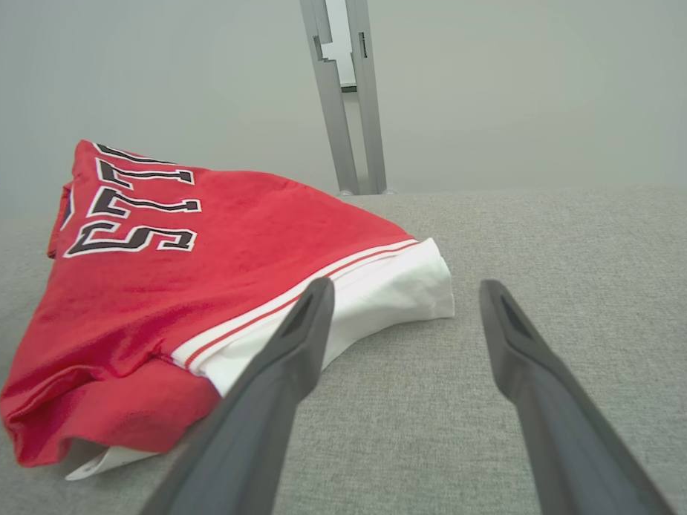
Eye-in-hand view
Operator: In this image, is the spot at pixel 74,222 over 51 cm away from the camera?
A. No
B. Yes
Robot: A
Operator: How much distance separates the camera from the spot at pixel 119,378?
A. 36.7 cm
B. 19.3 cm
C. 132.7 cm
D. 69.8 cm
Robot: B
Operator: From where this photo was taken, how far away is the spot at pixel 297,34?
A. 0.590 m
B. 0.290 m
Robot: A
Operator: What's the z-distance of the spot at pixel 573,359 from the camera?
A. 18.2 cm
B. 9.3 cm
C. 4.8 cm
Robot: A
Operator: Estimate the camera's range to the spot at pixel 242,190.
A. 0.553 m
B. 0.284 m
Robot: B
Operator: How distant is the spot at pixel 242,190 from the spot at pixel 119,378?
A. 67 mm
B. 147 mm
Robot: B
